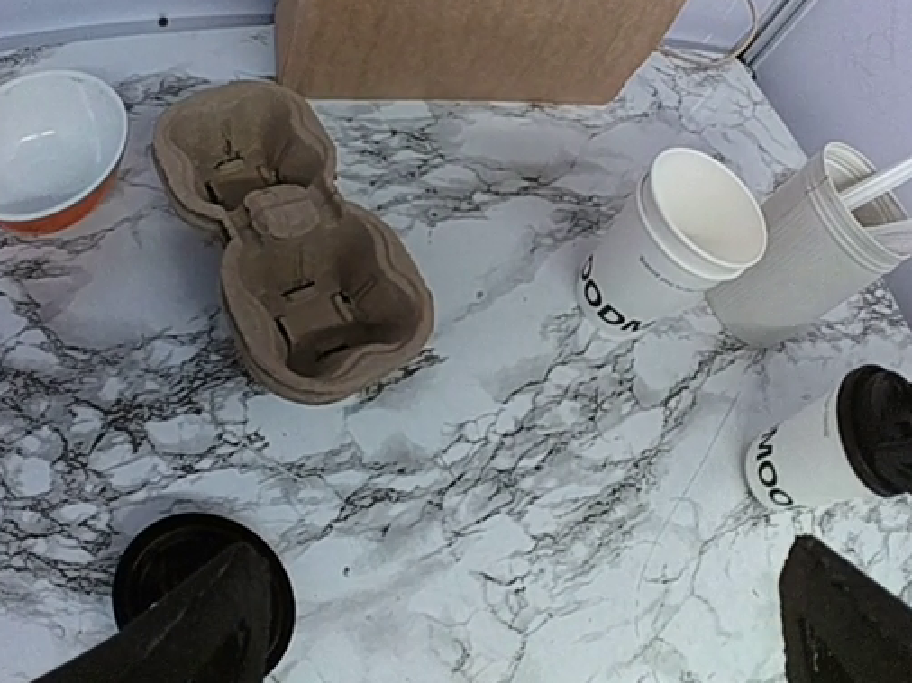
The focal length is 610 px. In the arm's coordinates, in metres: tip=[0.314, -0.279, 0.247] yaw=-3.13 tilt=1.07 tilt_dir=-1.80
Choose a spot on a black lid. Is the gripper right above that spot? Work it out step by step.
Black lid: pixel (175, 546)
Where the gripper would land: (342, 601)
Gap right in the picture ~ -0.088 m
Gap up in the picture ~ 0.015 m
Picture right, in the arm's axes = (cos(yaw), sin(yaw)) = (cos(-3.13), sin(-3.13)) = (-1.000, -0.012)
Picture up, in the arm's axes = (-sin(yaw), cos(yaw)) = (0.012, -1.000)
Move = gap right * picture right + gap up * picture up = -0.088 * (-1.000, -0.012) + 0.015 * (0.012, -1.000) = (0.088, -0.014) m
New position = tip + move = (0.314, -0.279) + (0.088, -0.014) = (0.402, -0.293) m
Length of the move = sqrt(0.088**2 + (-0.014)**2) = 0.089 m
Lined up (within 0.02 m)? 0.089 >= 0.02, so no
